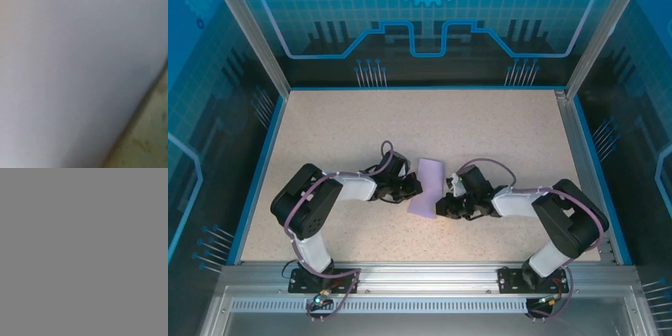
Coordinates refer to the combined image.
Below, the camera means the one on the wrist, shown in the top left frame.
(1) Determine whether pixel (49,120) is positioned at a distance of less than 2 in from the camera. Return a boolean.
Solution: False
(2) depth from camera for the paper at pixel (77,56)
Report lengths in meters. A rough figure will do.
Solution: 0.09
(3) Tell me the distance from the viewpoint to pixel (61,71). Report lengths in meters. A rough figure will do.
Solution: 0.10
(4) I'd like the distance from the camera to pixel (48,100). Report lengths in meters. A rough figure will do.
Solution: 0.10
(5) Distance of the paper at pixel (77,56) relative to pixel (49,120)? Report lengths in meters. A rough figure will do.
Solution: 0.03
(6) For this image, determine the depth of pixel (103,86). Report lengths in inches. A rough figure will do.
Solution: 3
